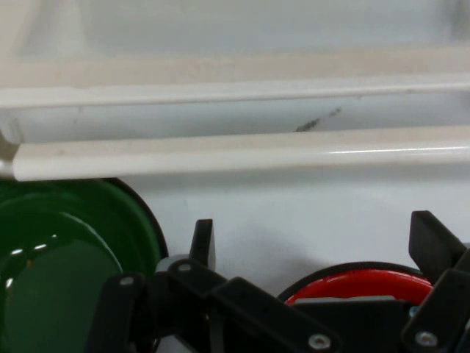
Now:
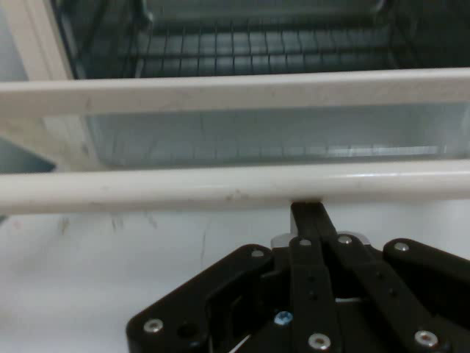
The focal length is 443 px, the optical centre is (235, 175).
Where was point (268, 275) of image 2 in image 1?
moved
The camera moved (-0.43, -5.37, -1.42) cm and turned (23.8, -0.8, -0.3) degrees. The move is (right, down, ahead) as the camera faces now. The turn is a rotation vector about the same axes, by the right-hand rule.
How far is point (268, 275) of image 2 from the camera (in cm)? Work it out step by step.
Match in image 1: it moved, so can't triangulate
Depth by eye: about 13.4 cm
